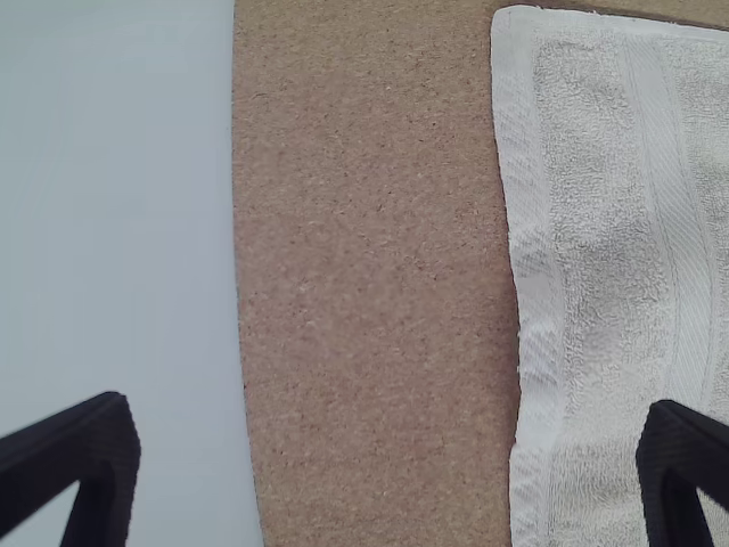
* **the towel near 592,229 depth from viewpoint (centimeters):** 24
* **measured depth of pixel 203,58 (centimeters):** 25
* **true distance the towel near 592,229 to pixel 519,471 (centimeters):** 10
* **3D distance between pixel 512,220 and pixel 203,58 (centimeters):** 15
